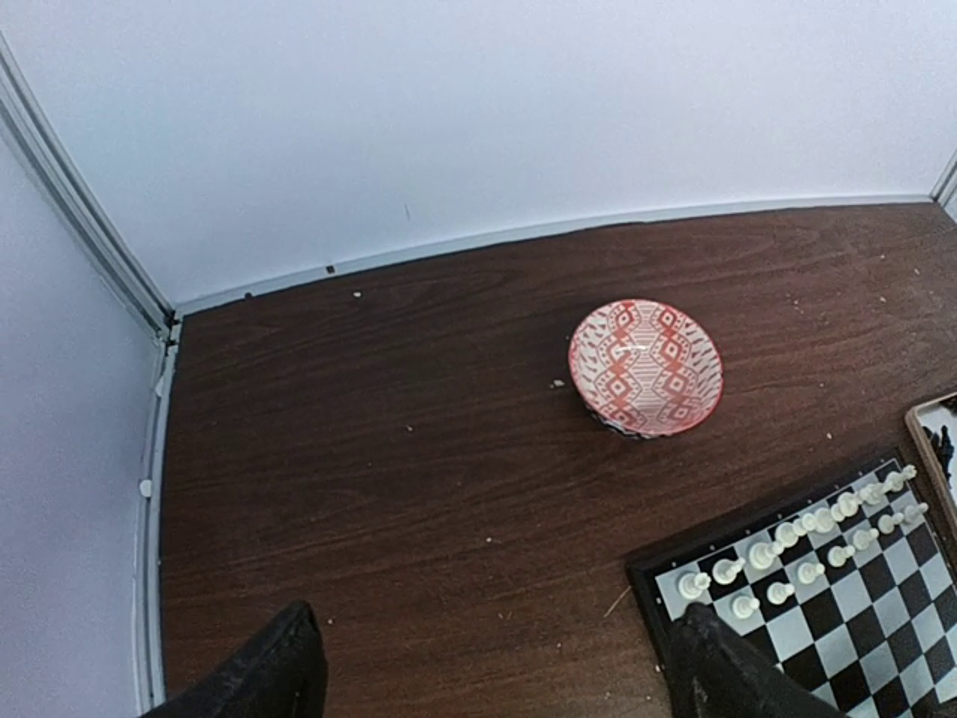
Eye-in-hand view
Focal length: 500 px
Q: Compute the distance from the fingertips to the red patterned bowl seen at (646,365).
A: around 34.6 cm
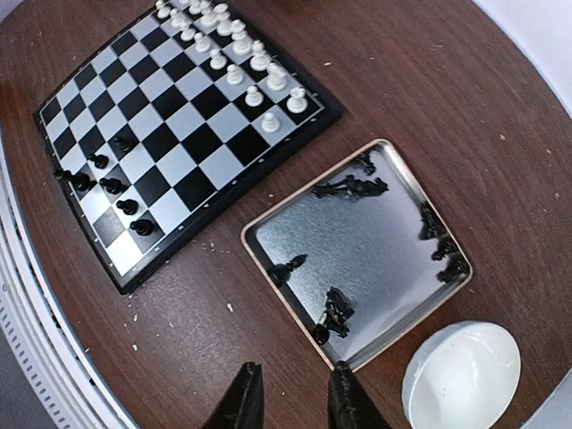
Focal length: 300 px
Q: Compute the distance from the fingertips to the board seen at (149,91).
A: around 30.9 cm
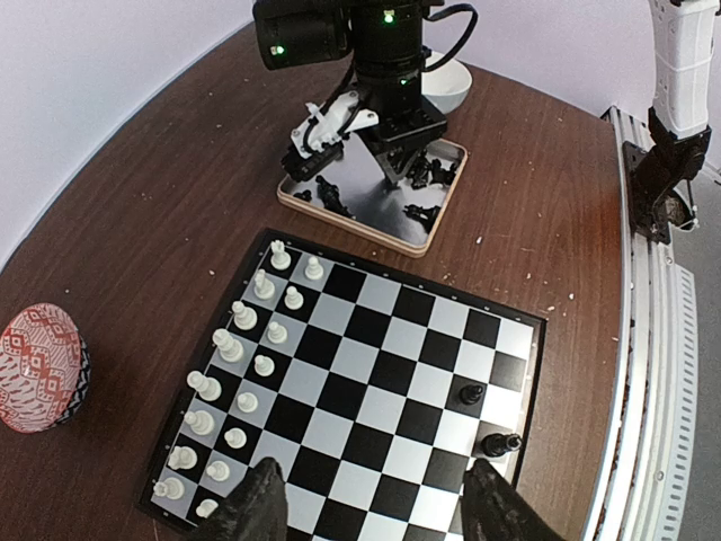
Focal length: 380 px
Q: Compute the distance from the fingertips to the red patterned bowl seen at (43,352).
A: around 37.0 cm
